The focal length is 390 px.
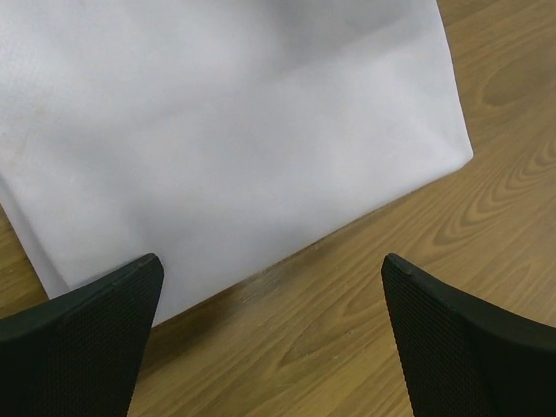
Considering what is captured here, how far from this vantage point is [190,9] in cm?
15.0

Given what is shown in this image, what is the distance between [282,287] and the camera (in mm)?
188

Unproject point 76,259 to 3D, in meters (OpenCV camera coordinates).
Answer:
(-0.068, 0.017, 0.133)

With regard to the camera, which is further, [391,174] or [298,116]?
[391,174]

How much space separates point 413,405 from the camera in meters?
0.12

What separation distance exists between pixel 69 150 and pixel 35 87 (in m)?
0.02

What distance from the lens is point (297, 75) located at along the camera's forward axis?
6.88 inches

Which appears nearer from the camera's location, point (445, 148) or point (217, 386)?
point (217, 386)

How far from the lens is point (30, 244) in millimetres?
129

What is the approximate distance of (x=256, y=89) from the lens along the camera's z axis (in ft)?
0.54

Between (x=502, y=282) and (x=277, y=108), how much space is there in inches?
9.11

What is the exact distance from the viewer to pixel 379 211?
8.64 inches

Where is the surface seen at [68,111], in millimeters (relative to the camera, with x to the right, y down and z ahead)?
(-69, -32, 130)

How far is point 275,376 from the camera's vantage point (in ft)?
0.62

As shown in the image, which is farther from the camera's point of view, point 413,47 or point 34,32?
point 413,47

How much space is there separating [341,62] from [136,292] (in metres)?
0.14

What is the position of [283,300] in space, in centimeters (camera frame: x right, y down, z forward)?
(0.3, 4.4, 18.9)

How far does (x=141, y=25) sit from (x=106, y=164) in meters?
0.05

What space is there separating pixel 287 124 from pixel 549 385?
139 millimetres

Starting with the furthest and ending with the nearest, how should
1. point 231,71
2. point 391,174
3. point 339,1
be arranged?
point 391,174
point 339,1
point 231,71

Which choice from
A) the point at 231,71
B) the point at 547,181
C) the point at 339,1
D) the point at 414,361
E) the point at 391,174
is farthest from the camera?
the point at 547,181

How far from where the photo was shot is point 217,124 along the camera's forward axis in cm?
15.8

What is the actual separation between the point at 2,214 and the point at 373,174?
0.513 ft
